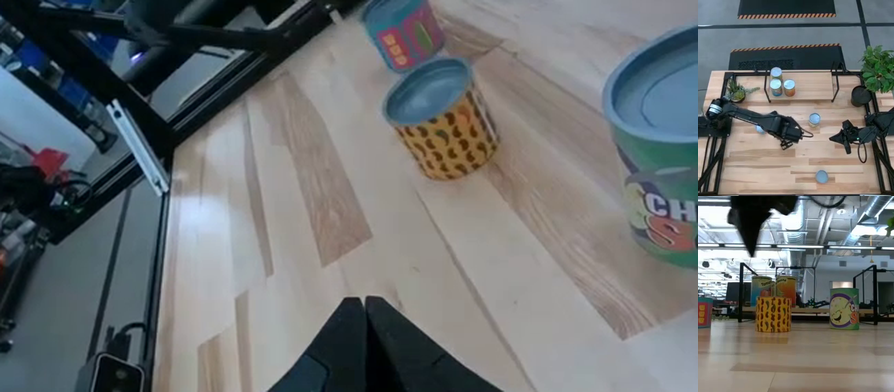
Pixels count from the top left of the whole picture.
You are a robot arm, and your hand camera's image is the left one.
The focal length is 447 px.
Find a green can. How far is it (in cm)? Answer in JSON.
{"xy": [689, 143], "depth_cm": 15.2}
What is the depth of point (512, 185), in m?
0.285
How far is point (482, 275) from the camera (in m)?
0.261
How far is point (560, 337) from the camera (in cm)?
21.6
